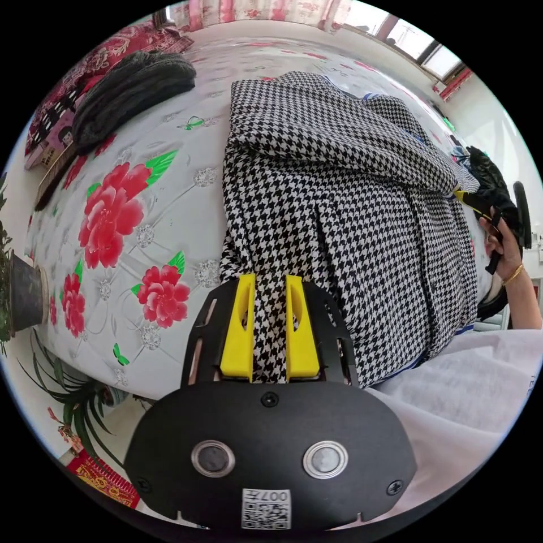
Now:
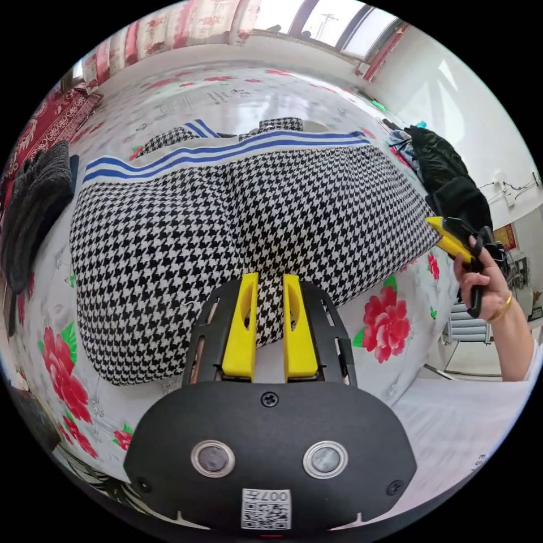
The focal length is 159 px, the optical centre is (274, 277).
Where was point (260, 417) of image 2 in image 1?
on the gripper
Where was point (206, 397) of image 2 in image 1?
on the gripper
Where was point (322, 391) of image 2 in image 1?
on the gripper
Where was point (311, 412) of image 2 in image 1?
on the gripper
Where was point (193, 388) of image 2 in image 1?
on the gripper
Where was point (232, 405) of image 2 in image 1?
on the gripper
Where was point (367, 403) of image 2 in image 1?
on the gripper
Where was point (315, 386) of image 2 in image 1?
on the gripper
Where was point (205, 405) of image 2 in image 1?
on the gripper
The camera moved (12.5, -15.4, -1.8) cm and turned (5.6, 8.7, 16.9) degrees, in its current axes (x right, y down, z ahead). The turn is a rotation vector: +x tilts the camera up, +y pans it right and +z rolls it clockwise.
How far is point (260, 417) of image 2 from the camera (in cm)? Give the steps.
Match in image 1: it moves with the camera, so can't triangulate
Depth ≈ 4.0 cm
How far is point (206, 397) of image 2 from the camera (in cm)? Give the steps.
Match in image 1: it moves with the camera, so can't triangulate
Depth ≈ 4.4 cm
